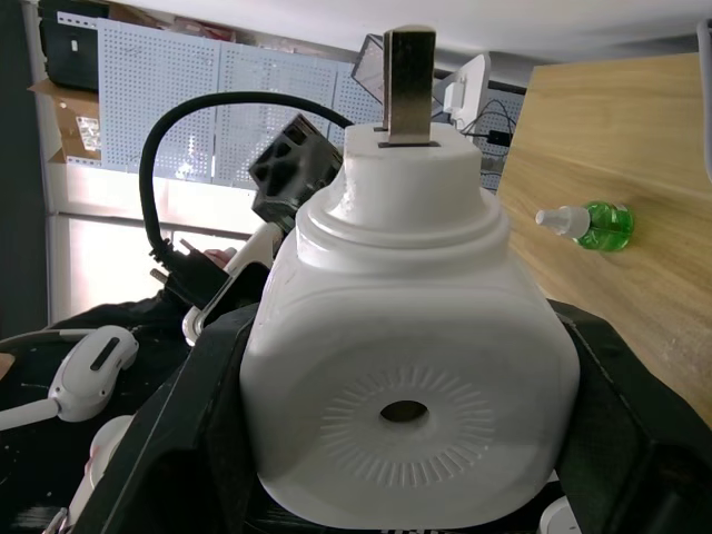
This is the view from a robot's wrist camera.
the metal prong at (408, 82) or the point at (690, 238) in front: The metal prong at (408, 82).
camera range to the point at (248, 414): 2.8 in.
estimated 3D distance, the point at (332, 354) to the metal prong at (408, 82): 1.8 in.
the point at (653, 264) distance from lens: 15.4 in.
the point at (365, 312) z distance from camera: 2.5 in.
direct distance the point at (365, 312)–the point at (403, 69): 1.5 in.
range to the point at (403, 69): 2.7 in.
